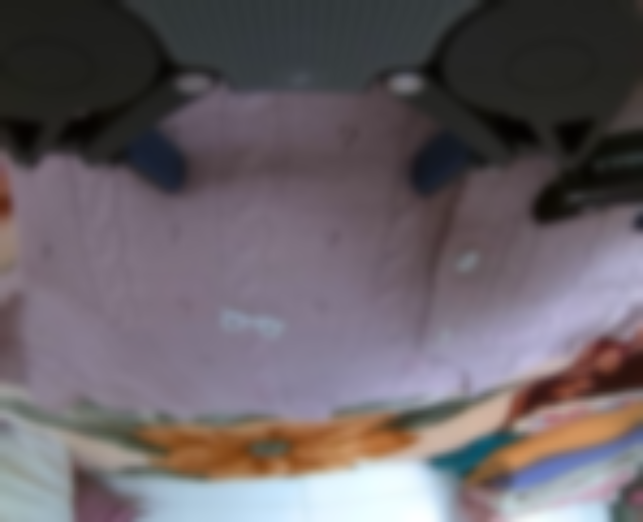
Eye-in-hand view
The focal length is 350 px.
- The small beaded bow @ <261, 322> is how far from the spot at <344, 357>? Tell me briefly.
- Just about 2.7 inches.
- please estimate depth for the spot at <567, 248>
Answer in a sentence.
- It's roughly 7.3 inches from the lens.
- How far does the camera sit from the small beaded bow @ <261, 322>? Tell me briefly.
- 8.0 inches or so.
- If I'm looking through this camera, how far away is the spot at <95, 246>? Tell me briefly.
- 6.0 inches from the camera.
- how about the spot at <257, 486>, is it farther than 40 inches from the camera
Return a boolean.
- False
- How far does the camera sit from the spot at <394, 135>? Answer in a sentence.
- It's roughly 5.2 inches from the lens.
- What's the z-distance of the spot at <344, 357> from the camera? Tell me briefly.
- Close to 9.3 inches.
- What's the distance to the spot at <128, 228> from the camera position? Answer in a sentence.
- Its depth is about 5.9 inches.
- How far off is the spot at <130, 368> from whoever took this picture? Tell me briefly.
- About 8.2 inches from the camera.
